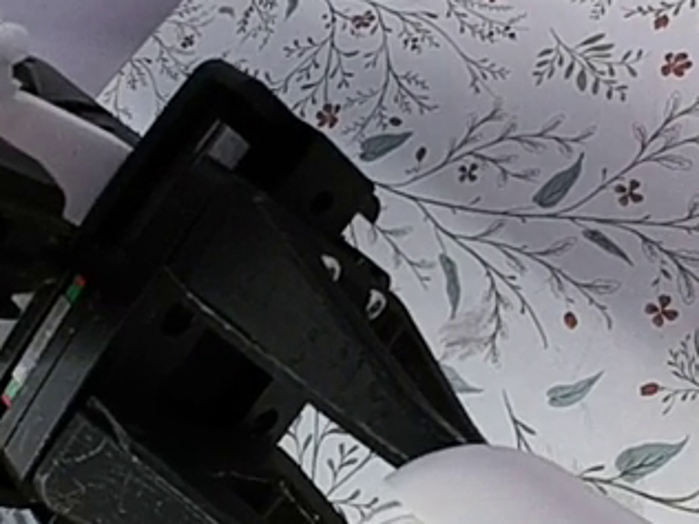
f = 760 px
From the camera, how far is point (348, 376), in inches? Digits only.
4.5
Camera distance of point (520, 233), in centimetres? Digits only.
36.0
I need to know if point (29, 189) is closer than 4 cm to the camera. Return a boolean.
False
